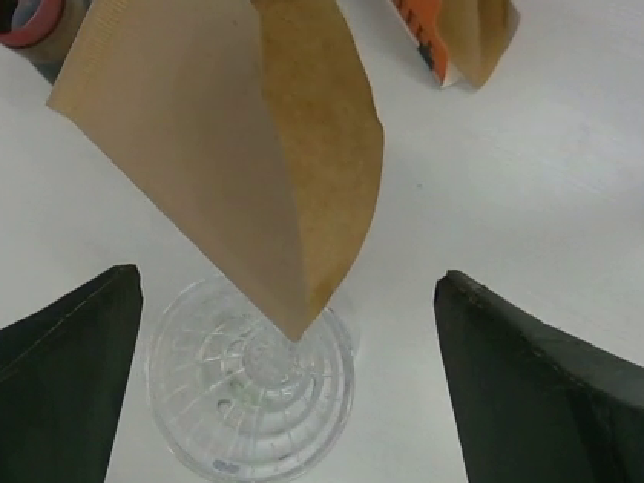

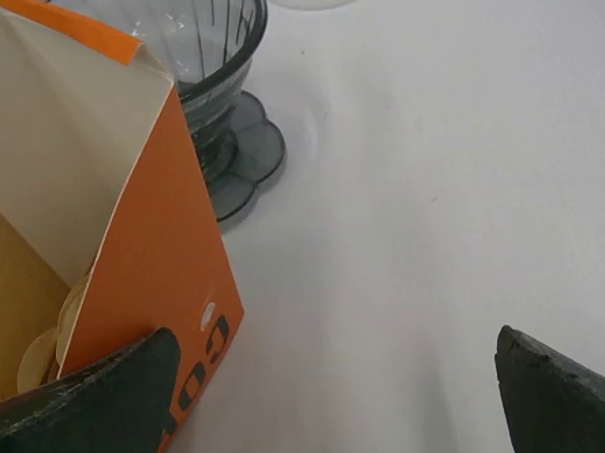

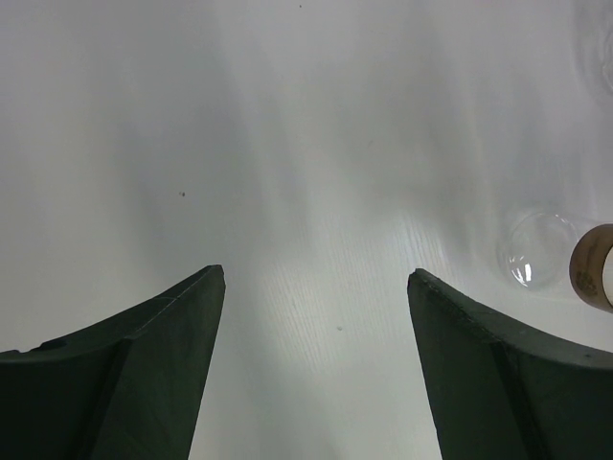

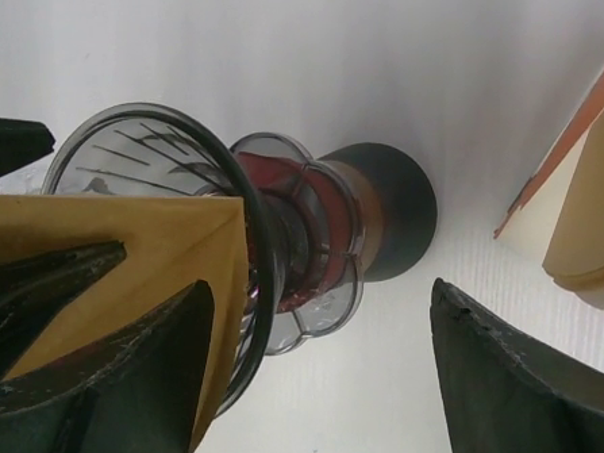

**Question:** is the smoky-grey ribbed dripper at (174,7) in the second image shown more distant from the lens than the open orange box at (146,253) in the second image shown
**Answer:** yes

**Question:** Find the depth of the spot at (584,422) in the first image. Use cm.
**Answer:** 7.7 centimeters

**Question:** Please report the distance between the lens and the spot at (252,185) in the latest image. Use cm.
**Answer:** 15.0 centimeters

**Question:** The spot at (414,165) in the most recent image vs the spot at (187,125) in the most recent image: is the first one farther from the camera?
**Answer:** yes

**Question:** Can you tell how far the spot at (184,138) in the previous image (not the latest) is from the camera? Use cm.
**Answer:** 32.1 centimeters

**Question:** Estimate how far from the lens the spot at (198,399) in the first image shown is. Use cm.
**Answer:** 49.9 centimeters

